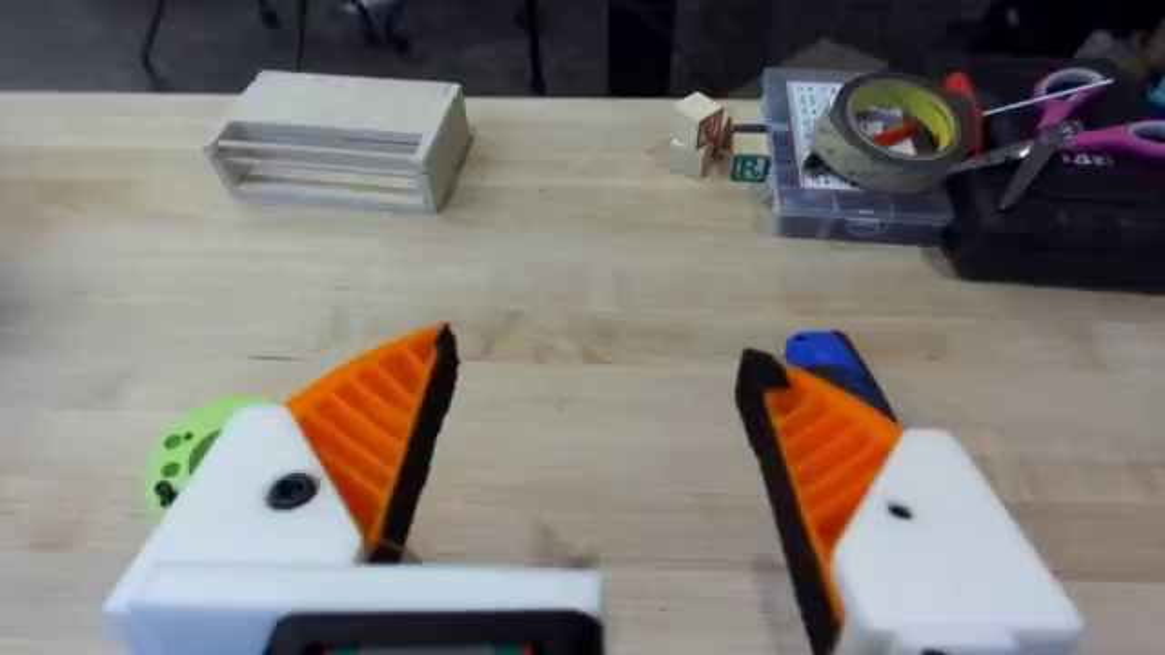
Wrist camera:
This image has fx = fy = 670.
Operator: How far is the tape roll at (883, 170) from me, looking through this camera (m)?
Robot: 0.487 m.
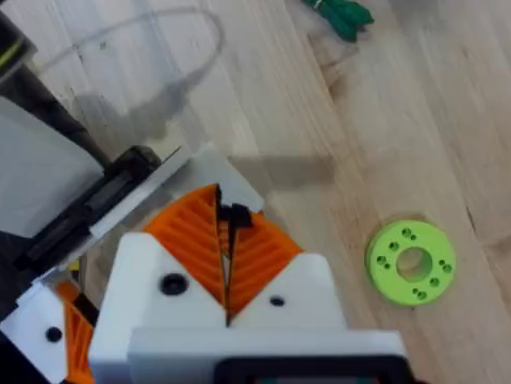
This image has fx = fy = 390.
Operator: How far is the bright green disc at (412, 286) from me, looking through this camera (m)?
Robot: 0.402 m.
